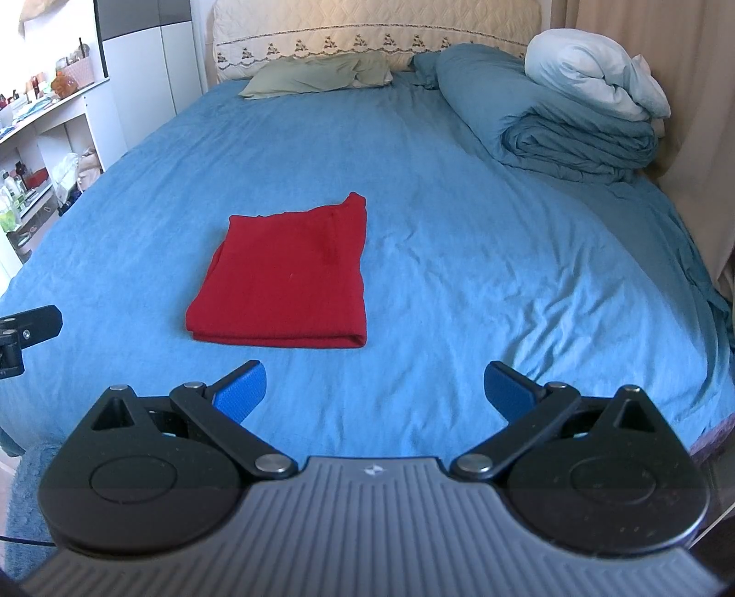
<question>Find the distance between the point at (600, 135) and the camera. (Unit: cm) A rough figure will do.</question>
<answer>Around 60 centimeters</answer>
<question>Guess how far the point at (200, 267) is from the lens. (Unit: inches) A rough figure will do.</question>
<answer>Around 19 inches</answer>
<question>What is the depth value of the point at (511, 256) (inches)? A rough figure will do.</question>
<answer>Around 19 inches</answer>
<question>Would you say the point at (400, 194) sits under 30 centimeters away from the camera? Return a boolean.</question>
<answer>False</answer>
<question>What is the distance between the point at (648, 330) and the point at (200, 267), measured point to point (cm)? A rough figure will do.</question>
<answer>Around 67 centimeters</answer>
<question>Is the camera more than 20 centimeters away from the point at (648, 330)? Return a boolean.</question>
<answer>True</answer>
